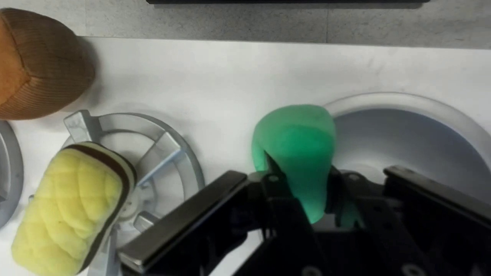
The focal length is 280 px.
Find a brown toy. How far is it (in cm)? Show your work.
Position in the image: (46, 68)
Opposite edges: (47, 17), (47, 114)
Size in the image = 114 - 17 = 97 px
True size ≈ 7.2 cm
Depth = focal length × true size / size in the image = 280 × 7.2 / 97 = 20.8 cm
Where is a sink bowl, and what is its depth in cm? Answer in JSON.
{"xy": [399, 128], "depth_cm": 18.8}
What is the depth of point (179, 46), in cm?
22.2
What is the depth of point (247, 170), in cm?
21.7
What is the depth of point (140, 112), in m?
0.232
